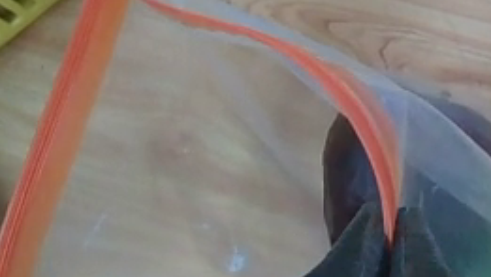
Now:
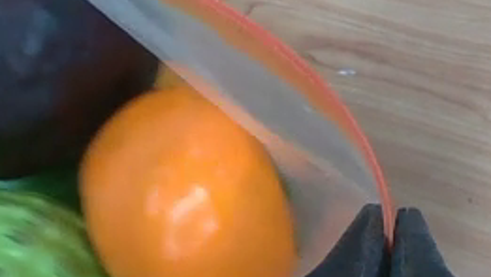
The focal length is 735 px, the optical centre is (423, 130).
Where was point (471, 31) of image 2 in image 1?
out of view
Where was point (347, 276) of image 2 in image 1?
on the gripper
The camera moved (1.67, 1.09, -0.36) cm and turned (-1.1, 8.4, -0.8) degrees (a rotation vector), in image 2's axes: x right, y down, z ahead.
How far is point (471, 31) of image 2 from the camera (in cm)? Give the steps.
Match in image 1: out of view, so can't triangulate
Estimated depth ≈ 41.1 cm
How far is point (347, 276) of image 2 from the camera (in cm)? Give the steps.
Match in image 1: it moves with the camera, so can't triangulate
Estimated depth ≈ 10.4 cm
